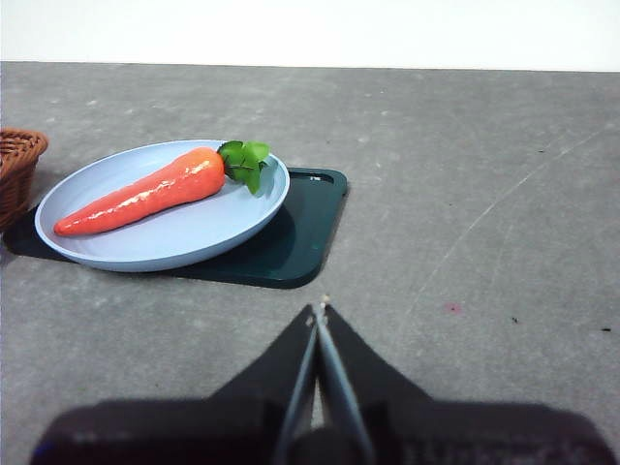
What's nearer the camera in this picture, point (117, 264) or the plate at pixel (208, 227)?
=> Point (117, 264).
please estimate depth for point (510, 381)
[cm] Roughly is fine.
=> 24 centimeters.
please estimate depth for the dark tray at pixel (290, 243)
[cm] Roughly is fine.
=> 34 centimeters.
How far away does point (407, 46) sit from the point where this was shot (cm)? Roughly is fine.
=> 69 centimeters.
